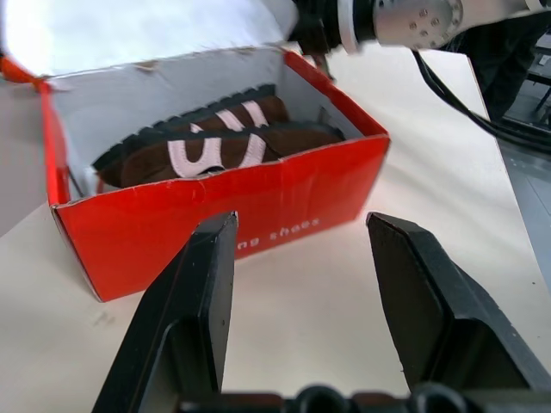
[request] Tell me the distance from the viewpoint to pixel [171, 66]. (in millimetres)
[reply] Approx. 259 millimetres
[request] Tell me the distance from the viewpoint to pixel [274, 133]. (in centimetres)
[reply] Approx. 24.4 centimetres
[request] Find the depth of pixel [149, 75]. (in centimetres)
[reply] Approx. 25.4 centimetres
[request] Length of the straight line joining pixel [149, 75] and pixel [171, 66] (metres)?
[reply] Approx. 0.018 metres
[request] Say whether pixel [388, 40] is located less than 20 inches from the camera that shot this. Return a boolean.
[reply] True
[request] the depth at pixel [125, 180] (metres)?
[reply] Approx. 0.223 metres
